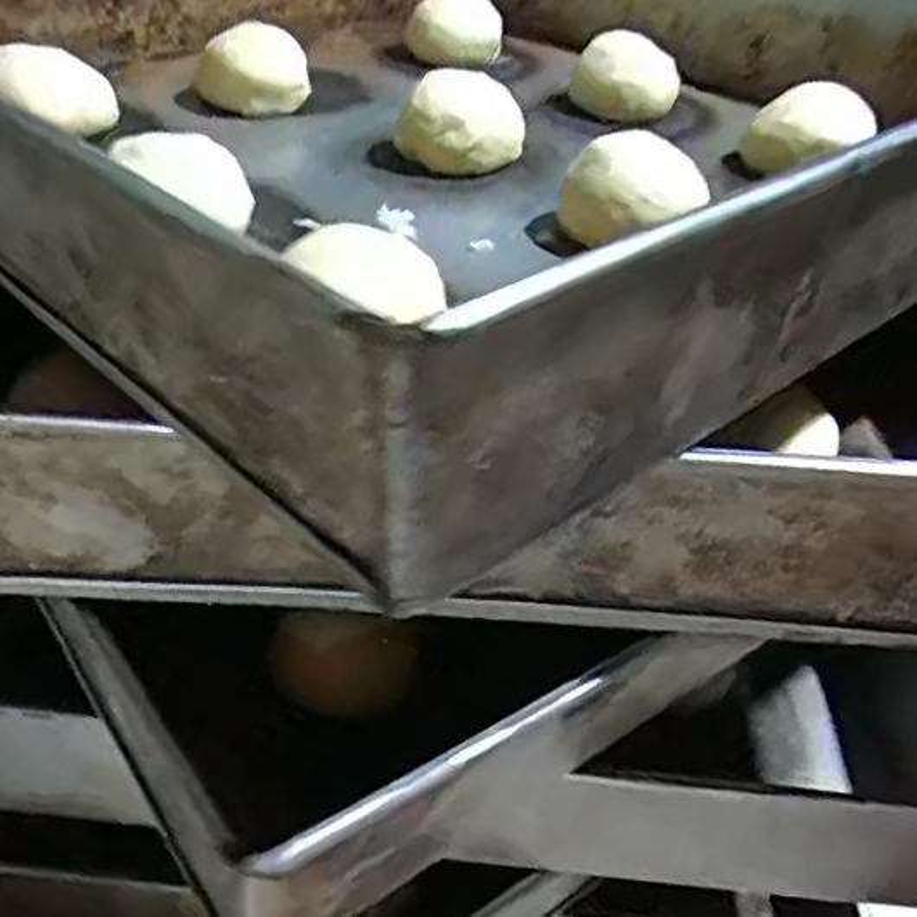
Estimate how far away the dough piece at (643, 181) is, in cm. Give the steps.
Opposite edges: (556, 216), (697, 167)
Physical span ≈ 5.3 cm
Span in pixels = sqrt((697 - 556)^2 + (216 - 167)^2) = 149 px
Focal length ≈ 960 px
Depth = focal length * physical span / span in pixels = 960 * 5.3 / 149 = 34.1 cm
